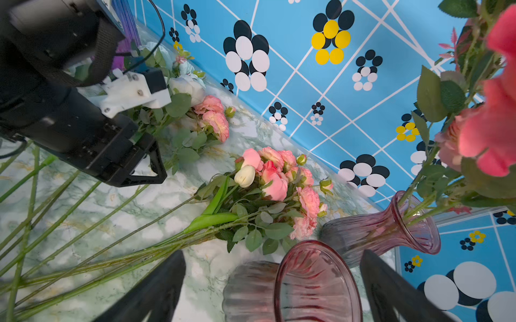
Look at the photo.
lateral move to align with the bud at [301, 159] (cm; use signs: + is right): 9
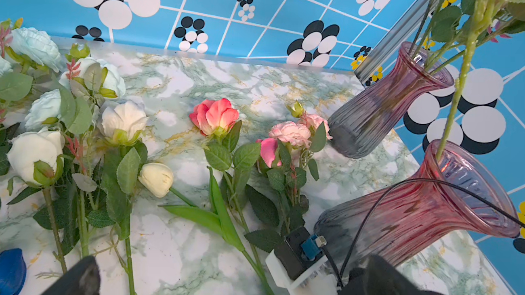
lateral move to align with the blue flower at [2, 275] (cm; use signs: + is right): -20
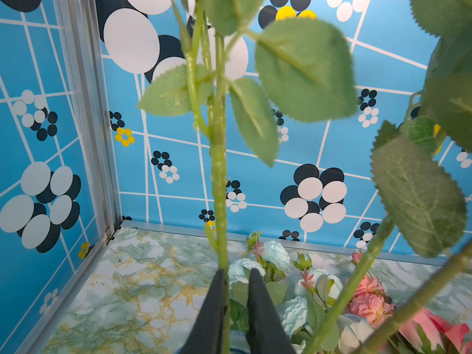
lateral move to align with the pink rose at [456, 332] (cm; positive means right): 34
